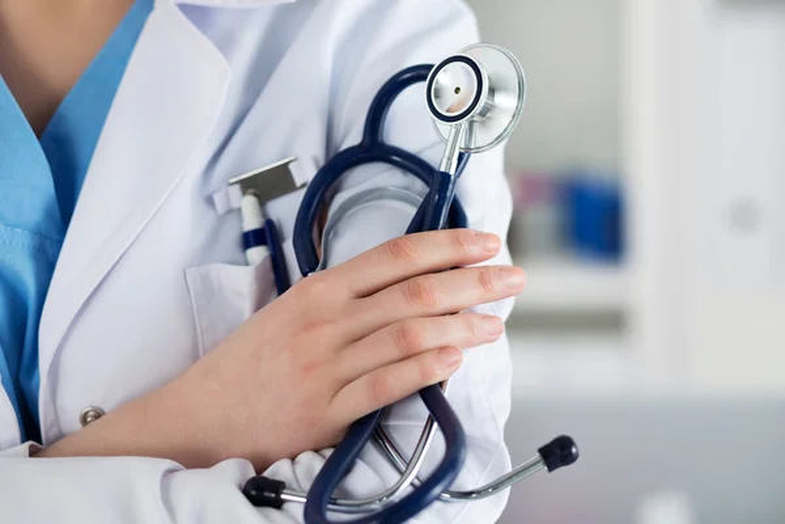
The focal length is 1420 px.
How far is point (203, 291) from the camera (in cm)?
68.5
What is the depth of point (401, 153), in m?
0.65
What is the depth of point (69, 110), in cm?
73.2
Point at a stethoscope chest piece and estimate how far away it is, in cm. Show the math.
Location: (478, 96)
Edges: (459, 149), (493, 46)
Size in the image = sqrt((493 - 459)^2 + (149 - 46)^2) = 108 px
Actual size: about 4.5 cm
Distance = focal length * actual size / size in the image = 1420 * 4.5 / 108 = 59.2 cm
